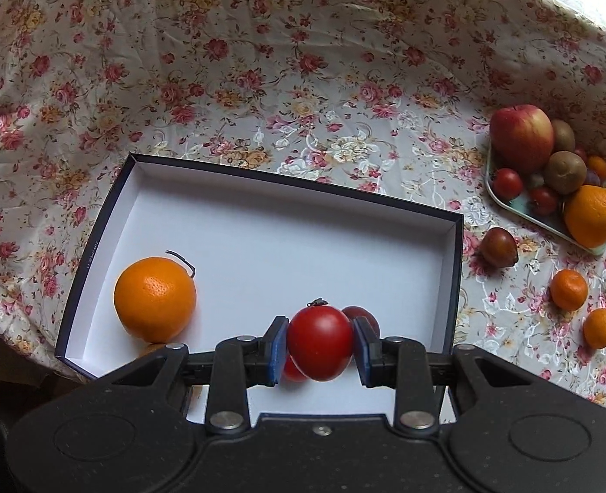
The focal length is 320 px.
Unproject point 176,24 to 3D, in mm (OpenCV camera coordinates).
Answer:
(-138, -233, 264)

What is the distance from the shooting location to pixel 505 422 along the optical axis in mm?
50

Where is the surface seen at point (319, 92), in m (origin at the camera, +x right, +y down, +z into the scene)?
(0.017, -0.177, 0.344)

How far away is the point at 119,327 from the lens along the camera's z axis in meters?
0.26

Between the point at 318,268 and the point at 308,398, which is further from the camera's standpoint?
the point at 318,268

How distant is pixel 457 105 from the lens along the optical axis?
0.34 metres

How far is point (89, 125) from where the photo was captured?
29.1 cm

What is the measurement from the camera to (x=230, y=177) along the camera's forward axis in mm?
277

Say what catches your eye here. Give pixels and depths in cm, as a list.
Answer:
- white-lined box (276, 235): 28.5 cm
- red tomato (319, 341): 12.7 cm

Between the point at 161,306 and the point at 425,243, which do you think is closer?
the point at 161,306

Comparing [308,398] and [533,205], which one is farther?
[533,205]

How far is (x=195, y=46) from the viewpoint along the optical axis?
292mm

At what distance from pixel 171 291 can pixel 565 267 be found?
1.233 ft

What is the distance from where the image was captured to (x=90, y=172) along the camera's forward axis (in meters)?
0.33

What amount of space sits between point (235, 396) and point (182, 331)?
212 millimetres

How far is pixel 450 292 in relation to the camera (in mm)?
230

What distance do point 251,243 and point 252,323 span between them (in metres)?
0.07

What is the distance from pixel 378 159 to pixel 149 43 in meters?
0.28
